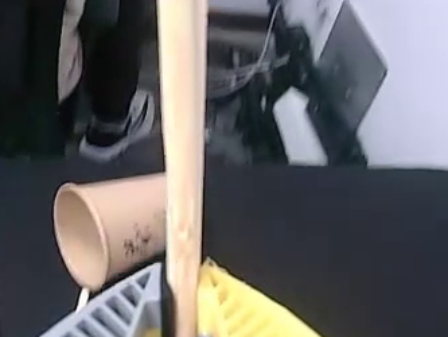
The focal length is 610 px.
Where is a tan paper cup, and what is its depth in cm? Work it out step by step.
Location: (108, 223)
Edge pixels: (107, 182), (116, 274)
Span in the image = sqrt((116 - 107)^2 + (274 - 182)^2) = 92 px
Actual span ≈ 6.5 cm
Distance from the camera = focal length * actual span / span in the image = 610 * 6.5 / 92 = 43.1 cm
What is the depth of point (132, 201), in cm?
42.4
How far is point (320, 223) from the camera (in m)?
0.552
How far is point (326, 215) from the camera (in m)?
0.559
